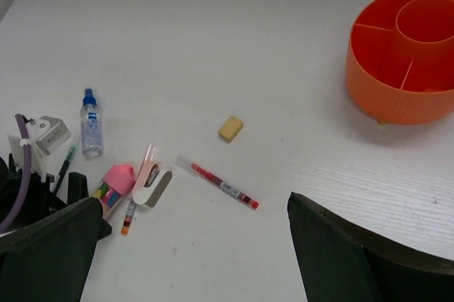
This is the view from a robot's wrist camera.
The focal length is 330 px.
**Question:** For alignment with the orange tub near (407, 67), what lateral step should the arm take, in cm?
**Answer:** For the fingers to line up with the orange tub near (407, 67), the hand should shift 22.5 cm right.

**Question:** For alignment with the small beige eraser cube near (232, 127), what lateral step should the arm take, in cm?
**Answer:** For the fingers to line up with the small beige eraser cube near (232, 127), the hand should shift 4.5 cm right.

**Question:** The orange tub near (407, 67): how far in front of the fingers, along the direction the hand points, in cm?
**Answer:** Along where the gripper points, the separation between its tips and the orange tub near (407, 67) is 22.0 cm.

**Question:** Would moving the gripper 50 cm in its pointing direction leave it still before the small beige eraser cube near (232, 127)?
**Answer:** No

